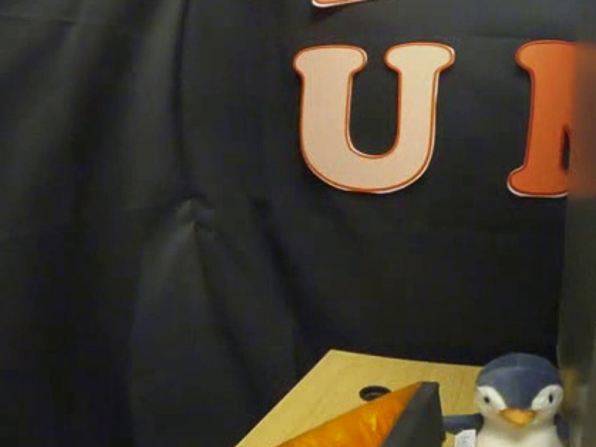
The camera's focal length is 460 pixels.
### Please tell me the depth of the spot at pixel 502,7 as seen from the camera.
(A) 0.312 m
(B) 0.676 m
B

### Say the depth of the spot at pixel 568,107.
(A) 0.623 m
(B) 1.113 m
A

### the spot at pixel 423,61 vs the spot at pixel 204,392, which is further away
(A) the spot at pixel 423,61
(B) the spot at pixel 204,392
B

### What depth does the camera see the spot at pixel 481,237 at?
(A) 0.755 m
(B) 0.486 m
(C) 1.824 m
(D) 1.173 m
A

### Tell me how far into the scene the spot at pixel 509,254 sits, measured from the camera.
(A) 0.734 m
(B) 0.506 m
A

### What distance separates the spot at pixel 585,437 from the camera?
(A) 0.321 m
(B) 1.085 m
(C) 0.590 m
A

